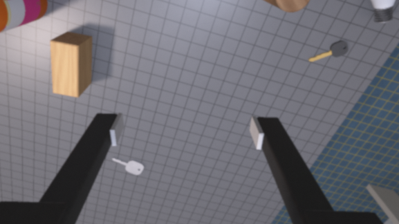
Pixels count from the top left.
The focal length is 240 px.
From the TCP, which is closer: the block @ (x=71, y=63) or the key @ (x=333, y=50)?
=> the block
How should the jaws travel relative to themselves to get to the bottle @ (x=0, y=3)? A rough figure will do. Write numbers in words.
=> left: seventeen centimetres, up: five centimetres, forward: twelve centimetres
